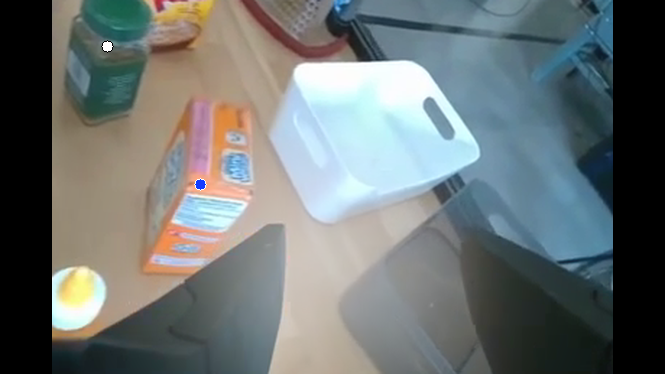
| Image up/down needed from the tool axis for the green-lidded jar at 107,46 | up |
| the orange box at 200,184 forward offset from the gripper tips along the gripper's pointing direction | 14.6 cm |
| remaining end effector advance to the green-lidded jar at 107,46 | 24.0 cm |
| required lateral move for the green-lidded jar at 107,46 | left |
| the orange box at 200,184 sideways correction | left by 8.6 cm |
